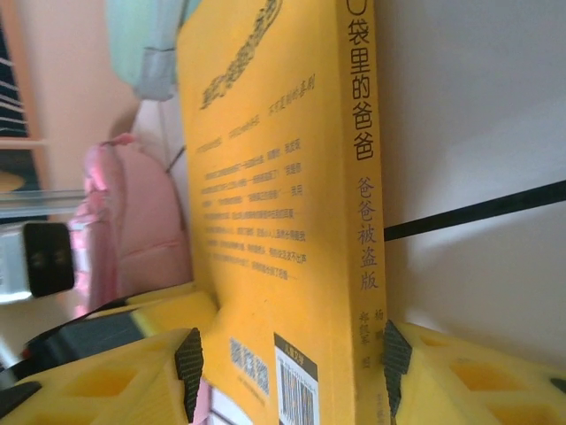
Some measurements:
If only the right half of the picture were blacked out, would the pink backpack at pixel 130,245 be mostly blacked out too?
no
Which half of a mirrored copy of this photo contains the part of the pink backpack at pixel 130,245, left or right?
right
